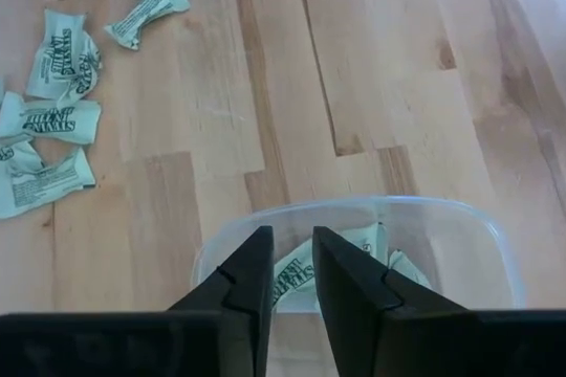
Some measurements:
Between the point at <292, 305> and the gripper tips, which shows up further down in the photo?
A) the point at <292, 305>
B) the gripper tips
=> A)
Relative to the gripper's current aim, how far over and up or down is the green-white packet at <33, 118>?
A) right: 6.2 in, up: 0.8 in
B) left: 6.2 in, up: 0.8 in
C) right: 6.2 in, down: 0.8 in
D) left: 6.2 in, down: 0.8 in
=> B)
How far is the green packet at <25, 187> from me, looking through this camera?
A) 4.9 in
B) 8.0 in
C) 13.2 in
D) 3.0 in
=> B)
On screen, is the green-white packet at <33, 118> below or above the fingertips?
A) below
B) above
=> B)
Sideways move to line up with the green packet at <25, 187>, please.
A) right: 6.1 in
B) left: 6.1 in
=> B)
